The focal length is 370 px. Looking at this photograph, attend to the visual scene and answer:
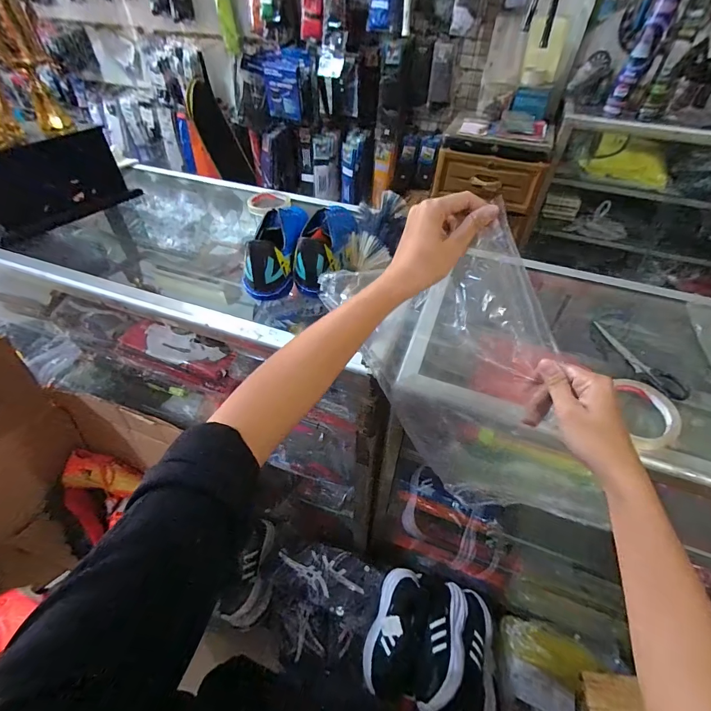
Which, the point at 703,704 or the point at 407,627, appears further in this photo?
the point at 407,627

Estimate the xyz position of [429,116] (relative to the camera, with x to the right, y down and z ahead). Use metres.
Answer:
(0.372, -1.204, 1.841)

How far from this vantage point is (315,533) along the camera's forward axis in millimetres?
1036

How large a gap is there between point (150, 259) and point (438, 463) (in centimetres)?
87.2

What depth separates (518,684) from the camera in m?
0.961

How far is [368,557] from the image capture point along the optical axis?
3.401 ft

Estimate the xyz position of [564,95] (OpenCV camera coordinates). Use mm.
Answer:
(898, -1118, 1571)

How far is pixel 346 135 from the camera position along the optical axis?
1.901m

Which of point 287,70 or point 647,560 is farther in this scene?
point 287,70

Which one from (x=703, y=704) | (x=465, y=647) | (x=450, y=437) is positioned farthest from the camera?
(x=465, y=647)

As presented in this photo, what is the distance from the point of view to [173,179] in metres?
2.448

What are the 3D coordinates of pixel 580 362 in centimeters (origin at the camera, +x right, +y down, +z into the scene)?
(36.0, 1.1, 58.4)

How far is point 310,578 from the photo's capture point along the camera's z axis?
96.5 centimetres

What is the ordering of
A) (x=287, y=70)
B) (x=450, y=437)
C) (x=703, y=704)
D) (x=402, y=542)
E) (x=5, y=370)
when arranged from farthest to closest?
(x=287, y=70), (x=402, y=542), (x=5, y=370), (x=450, y=437), (x=703, y=704)

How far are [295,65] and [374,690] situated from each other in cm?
238.9

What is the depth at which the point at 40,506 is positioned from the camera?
0.963m

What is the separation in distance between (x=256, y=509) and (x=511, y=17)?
2085 mm

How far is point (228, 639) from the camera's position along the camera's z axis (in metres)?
0.984

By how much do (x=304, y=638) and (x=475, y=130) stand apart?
6.074 ft

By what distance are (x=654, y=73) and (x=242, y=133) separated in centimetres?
185.5

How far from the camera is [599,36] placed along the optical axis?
4.799 feet

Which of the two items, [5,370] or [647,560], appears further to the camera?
[5,370]

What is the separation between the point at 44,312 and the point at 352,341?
84.0 cm
